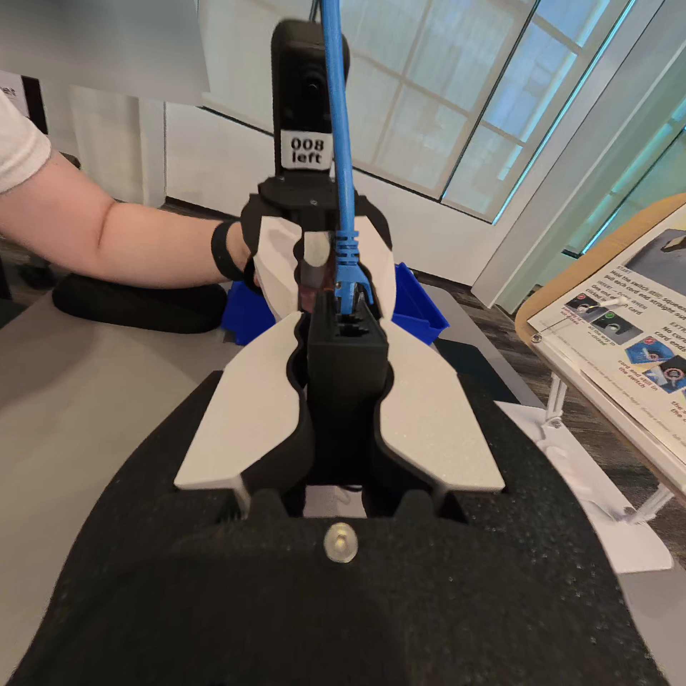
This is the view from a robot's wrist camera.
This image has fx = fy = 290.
Which would the camera see as farther away: point [573, 150] or point [13, 421]? Tell me briefly. Answer: For point [573, 150] versus point [13, 421], the deeper object is point [573, 150].
So how far is point [625, 209] from point [45, 188]? Tell me briefly. Answer: The estimated distance from point [45, 188] to point [625, 209] is 4.90 meters.
Tell which is farther away: point [45, 188] or point [1, 563]. Tell me briefly. Answer: Measured from the camera, the farther of point [45, 188] and point [1, 563] is point [45, 188].
